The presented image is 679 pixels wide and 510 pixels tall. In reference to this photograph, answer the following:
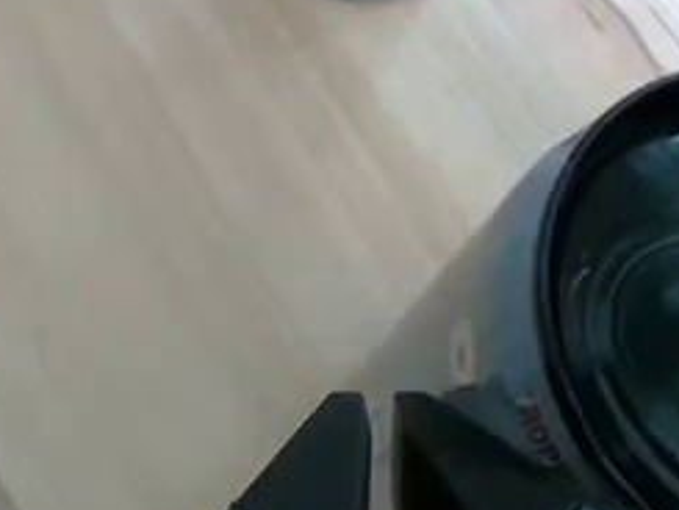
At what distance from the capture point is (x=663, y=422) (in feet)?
0.297

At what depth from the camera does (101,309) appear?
233 mm

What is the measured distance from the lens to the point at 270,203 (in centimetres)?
25.1

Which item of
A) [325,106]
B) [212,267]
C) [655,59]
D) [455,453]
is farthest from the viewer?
[655,59]

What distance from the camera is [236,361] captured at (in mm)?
234

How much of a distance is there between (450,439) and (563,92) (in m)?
0.212

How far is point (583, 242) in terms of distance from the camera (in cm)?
9.7

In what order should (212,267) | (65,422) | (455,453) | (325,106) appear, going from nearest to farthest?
(455,453), (65,422), (212,267), (325,106)

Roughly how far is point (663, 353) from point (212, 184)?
174 mm

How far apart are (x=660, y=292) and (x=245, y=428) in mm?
151

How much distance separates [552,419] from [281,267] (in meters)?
0.162

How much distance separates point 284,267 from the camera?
0.246m

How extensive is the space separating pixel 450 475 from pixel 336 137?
0.620 ft

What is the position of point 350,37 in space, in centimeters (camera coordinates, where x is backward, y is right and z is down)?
(-27.4, 0.3, -6.5)

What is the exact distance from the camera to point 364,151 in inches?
10.32

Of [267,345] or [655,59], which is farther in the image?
[655,59]

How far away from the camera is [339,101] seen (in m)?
0.266

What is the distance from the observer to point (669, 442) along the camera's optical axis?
0.090 metres

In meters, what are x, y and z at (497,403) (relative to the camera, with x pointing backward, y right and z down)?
(-0.096, 0.017, 0.016)

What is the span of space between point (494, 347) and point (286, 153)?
16.8 centimetres

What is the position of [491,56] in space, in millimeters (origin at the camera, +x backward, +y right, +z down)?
(-282, 47, -61)

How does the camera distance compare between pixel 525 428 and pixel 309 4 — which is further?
pixel 309 4
